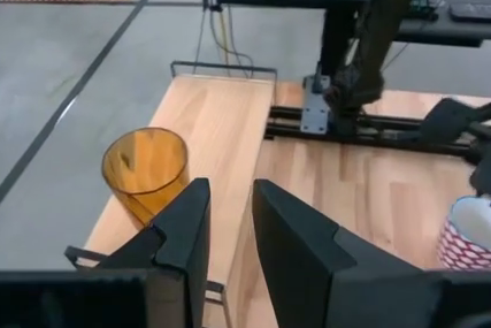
The amber tumbler lies to the gripper's left.
In the gripper's forward direction, the gap from the tips to the amber tumbler measures 28.8 cm.
